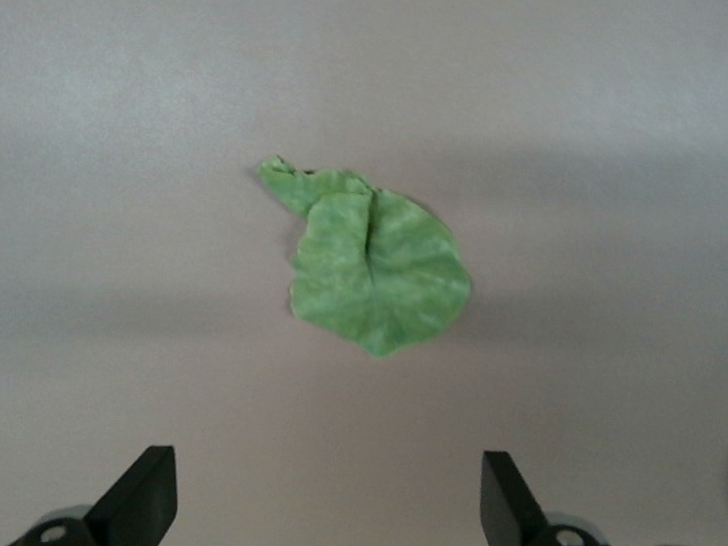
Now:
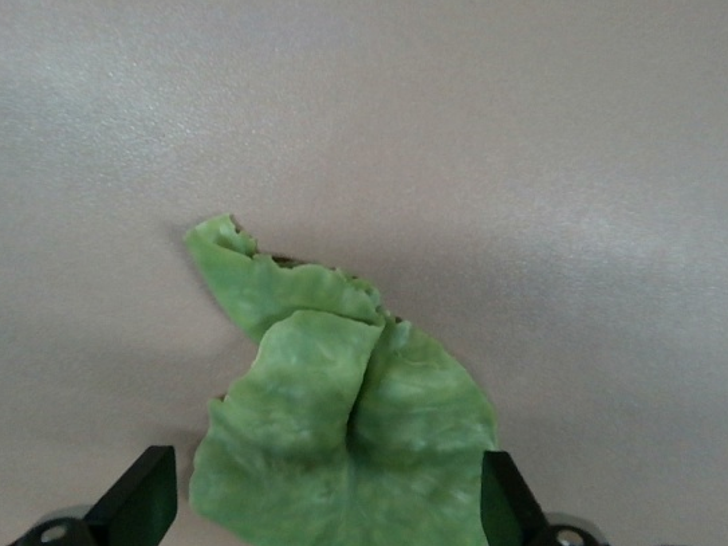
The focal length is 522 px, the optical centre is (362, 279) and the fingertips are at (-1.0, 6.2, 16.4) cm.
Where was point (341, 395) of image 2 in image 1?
[356, 235]
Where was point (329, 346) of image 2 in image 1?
[343, 211]
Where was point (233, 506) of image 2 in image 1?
[316, 310]
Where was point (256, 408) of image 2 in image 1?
[314, 252]
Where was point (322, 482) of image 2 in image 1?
[358, 286]
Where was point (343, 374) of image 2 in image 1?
[354, 224]
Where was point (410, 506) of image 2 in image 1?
[411, 290]
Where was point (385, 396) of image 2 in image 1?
[382, 232]
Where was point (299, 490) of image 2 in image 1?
[347, 293]
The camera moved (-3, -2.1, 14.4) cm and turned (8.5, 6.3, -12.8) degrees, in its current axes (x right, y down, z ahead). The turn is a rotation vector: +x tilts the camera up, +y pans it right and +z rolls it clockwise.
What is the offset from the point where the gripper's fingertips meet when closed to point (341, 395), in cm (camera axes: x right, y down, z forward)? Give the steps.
In image 1: (356, 235)
Lens distortion: small
Corrected for the turn = (356, 235) rotated by (-8.5, -6.3, 12.8) degrees = (300, 305)
Parallax in y = 305 - 395 = -90 px
Pixels from centre = 305 - 279 = 26 px
Depth = (focal length * move down - pixels from centre * move ahead) / parallax = (522 * (-2.1) - 26 * 14.4) / (-90) = (-1096.2 - 374.4) / (-90) = -1470.6 / (-90) = 16.3 cm
Right of the camera = (x - centre x) * depth / focal length = (341 - 362) * 16.3 / 522 = -0.7 cm
Down from the camera = (y - centre y) * depth / focal length = (395 - 279) * 16.3 / 522 = 3.6 cm
Offset = (right, down, depth) - fingertips = (-0.7, 3.6, 16.3) - (-1.0, 6.2, 16.4) = (0.3, -2.6, -0.1) cm
Would the fingertips close on that exact spot? no
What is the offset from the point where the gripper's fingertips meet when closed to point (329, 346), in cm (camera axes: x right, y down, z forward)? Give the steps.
In image 1: (343, 211)
Lens distortion: small
Corrected for the turn = (343, 211) rotated by (-8.5, -6.3, 12.8) degrees = (293, 279)
Parallax in y = 279 - 346 = -67 px
Pixels from centre = 279 - 279 = 0 px
Depth = (focal length * move down - pixels from centre * move ahead) / parallax = (522 * (-2.1) - 0 * 14.4) / (-67) = (-1096.2 - 0) / (-67) = -1096.2 / (-67) = 16.4 cm
Right of the camera = (x - centre x) * depth / focal length = (329 - 362) * 16.4 / 522 = -1.0 cm
Down from the camera = (y - centre y) * depth / focal length = (346 - 279) * 16.4 / 522 = 2.1 cm
Offset = (right, down, depth) - fingertips = (-1.0, 2.1, 16.4) - (-1.0, 6.2, 16.4) = (0.0, -4.1, 0.0) cm
Would the fingertips close on that exact spot? no
